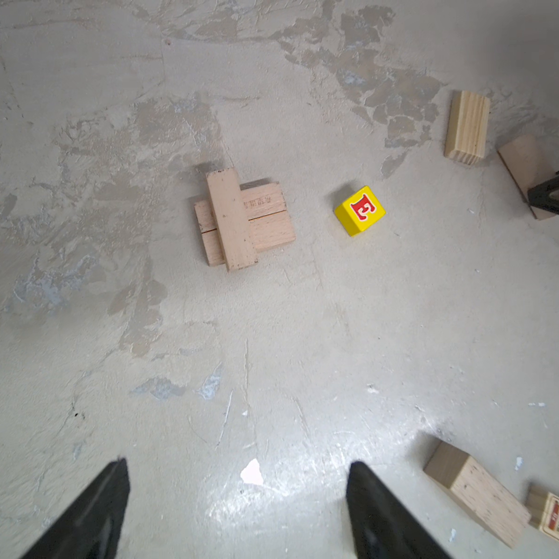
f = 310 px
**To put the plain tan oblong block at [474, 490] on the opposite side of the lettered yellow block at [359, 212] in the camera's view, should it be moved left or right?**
Left.

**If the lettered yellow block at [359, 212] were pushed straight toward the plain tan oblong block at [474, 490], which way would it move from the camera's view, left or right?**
Right.

